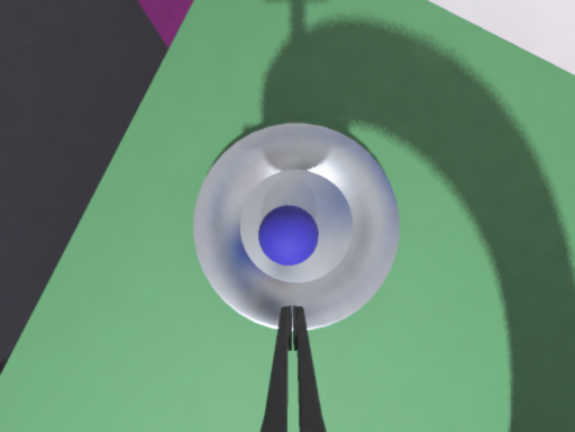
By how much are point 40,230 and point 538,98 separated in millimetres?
918

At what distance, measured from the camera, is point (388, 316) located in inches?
10.46

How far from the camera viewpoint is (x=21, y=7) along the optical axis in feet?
1.262

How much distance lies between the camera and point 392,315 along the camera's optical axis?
0.266 m

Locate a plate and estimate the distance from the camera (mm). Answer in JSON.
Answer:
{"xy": [310, 183], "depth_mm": 263}

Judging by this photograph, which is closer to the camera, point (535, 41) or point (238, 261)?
point (238, 261)

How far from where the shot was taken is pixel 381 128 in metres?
0.270

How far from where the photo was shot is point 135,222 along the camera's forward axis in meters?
0.261

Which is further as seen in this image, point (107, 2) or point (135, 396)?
point (107, 2)

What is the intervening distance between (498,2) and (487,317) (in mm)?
539

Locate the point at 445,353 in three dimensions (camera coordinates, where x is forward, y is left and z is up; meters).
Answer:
(0.266, -0.165, -0.144)

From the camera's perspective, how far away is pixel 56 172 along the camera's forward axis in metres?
0.564

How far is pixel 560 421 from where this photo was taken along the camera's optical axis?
268 mm

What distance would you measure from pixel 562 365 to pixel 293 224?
32.9cm

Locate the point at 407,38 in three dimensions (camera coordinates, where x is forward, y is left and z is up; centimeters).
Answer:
(27.3, -12.8, 18.9)

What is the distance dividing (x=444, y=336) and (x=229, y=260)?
9.32 inches

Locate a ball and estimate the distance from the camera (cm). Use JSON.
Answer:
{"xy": [288, 235], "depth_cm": 20.6}

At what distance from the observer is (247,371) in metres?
0.261

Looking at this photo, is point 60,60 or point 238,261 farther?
point 60,60
